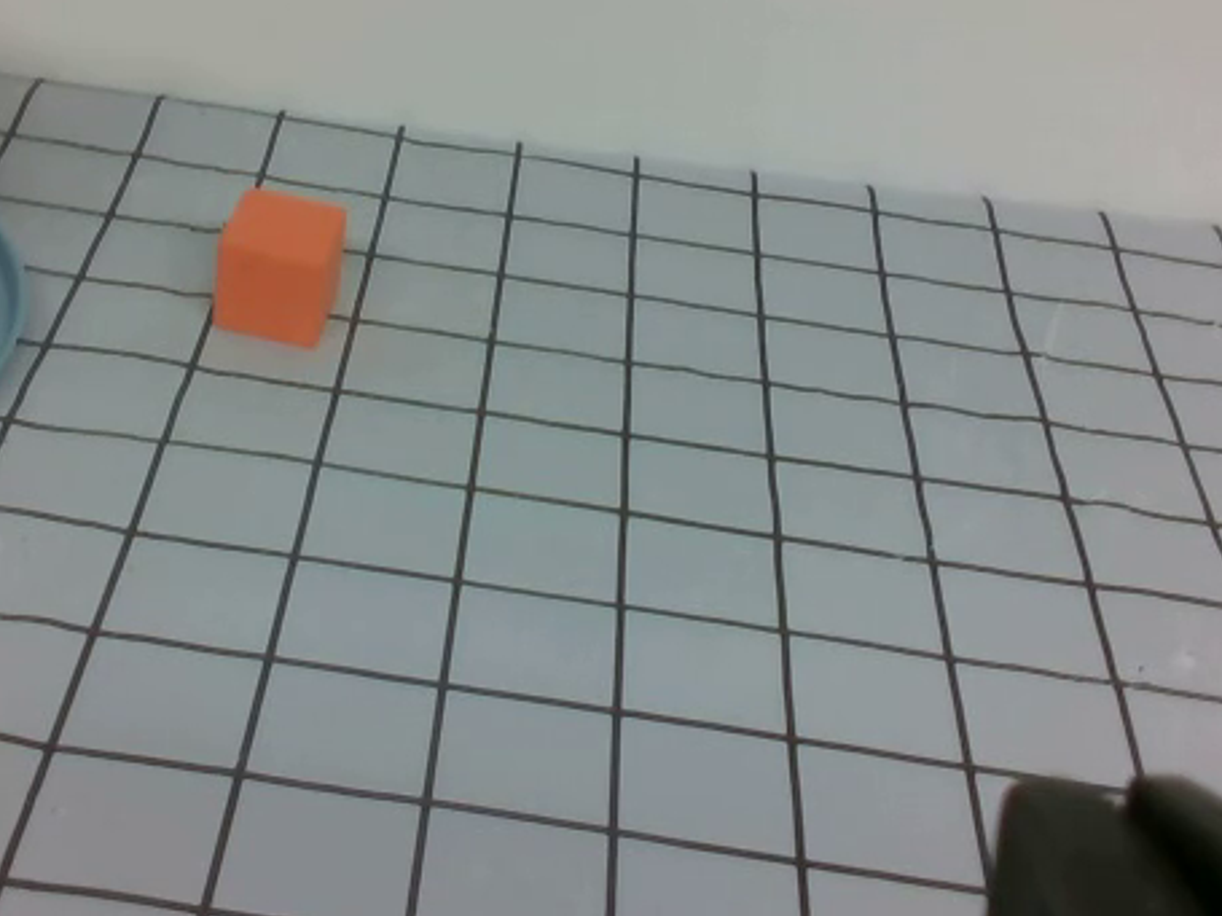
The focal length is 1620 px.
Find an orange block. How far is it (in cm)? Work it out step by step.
Location: (277, 267)
Endpoints: (263, 340), (292, 198)
Size in the image = sqrt((292 - 263)**2 + (340 - 198)**2) = 145 px
Actual size ~ 5.0 cm
Distance = focal length * actual size / size in the image = 1620 * 5.0 / 145 = 55.9 cm
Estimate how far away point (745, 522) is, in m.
0.52
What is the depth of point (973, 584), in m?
0.51
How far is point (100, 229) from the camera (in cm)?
59.7
